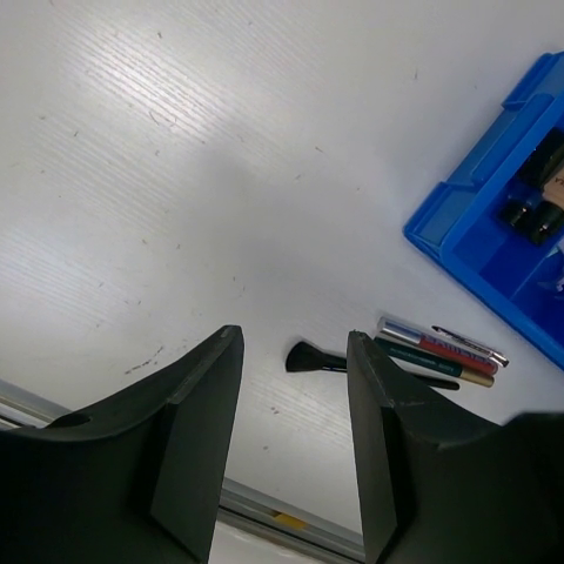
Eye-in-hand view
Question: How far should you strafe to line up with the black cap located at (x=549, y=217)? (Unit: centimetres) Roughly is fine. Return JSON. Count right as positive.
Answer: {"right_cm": 18}

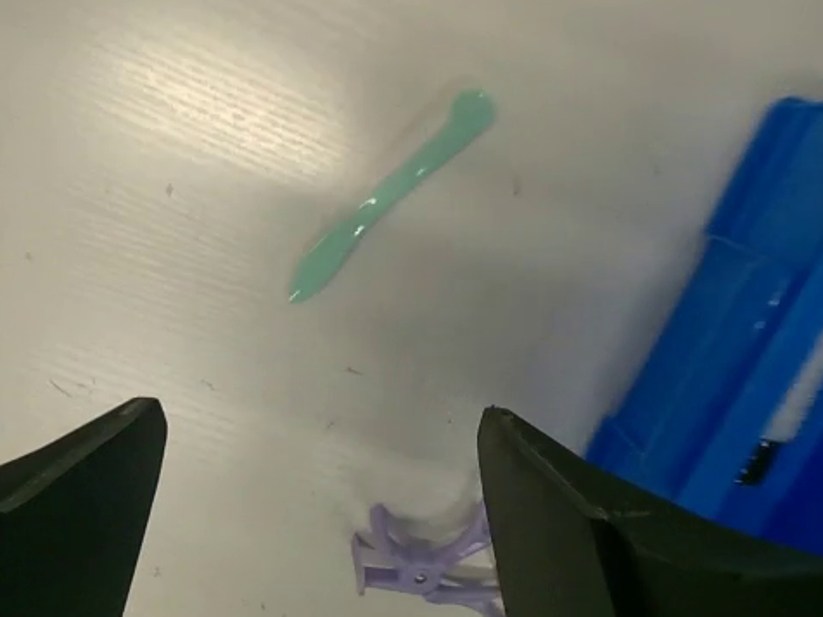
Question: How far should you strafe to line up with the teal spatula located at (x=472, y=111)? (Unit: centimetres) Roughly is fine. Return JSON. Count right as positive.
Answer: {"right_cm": 5}

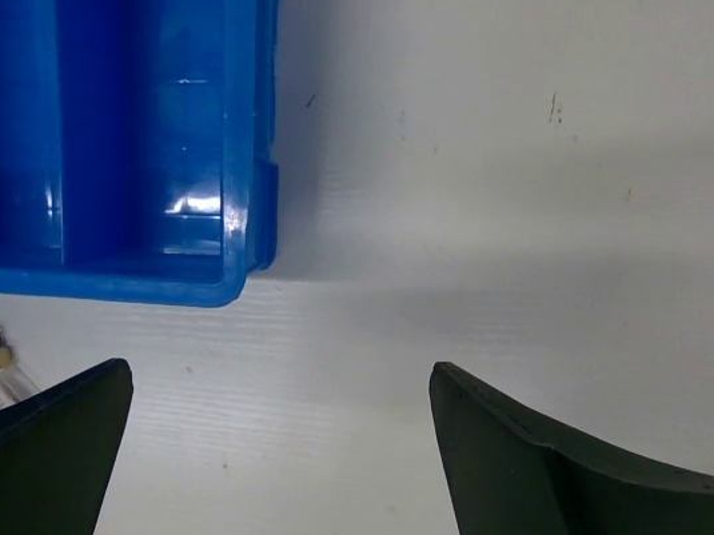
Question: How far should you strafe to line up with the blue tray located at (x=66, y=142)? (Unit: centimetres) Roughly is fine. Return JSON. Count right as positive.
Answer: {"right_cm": -10}

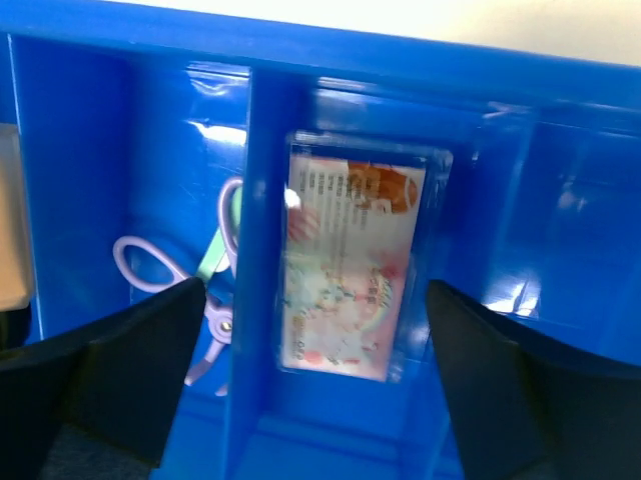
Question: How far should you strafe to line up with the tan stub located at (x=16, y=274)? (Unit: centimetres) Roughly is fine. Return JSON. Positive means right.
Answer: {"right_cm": -11}

